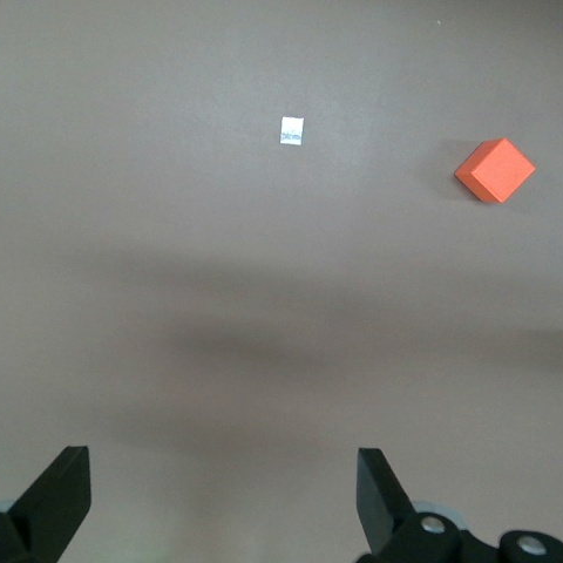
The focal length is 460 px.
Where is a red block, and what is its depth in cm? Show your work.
Position in the image: (496, 169)
Edge pixels: (475, 151), (514, 190)
Apparent size = √((514 − 475)² + (190 − 151)²) = 55 px
Real size ≈ 6.0 cm
Depth = focal length × real size / apparent size = 460 × 6.0 / 55 = 50.2 cm
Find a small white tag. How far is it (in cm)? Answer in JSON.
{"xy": [292, 126], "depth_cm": 52.2}
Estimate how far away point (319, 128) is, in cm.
52.2
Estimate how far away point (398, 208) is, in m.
0.539
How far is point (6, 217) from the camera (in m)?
0.559
